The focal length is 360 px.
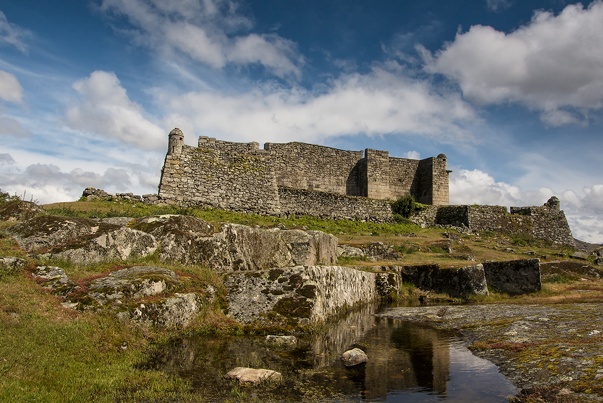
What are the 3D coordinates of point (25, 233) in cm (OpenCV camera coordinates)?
(-814, 96, 1099)

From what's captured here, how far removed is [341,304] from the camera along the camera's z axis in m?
12.6

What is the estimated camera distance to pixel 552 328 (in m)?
8.47

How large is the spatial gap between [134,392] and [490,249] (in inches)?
1179

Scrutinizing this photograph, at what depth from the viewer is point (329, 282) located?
1197 centimetres

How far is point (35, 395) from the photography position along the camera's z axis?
15.0ft

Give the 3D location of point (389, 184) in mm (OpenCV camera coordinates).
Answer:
(10289, -1938, 41471)

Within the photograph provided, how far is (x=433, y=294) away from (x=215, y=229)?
1094 cm

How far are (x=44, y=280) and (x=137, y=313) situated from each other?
7.74 feet

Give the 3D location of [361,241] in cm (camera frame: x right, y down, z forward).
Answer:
(424, 281, 2500)

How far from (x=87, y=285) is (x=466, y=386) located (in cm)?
834

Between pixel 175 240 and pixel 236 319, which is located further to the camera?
pixel 175 240

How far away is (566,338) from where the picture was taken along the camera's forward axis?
7350 mm

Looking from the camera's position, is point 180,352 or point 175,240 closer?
point 180,352

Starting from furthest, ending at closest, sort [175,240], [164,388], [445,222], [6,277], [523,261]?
[445,222], [523,261], [175,240], [6,277], [164,388]

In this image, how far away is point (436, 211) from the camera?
39.5 metres

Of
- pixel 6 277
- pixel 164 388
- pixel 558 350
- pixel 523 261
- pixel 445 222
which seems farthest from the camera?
pixel 445 222

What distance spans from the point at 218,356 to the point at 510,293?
14796 mm

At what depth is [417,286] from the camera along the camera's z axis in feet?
59.6

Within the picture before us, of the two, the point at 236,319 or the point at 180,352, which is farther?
the point at 236,319

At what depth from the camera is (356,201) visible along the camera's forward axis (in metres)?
34.7

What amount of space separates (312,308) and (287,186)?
89.4 feet

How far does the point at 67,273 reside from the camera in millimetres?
9177
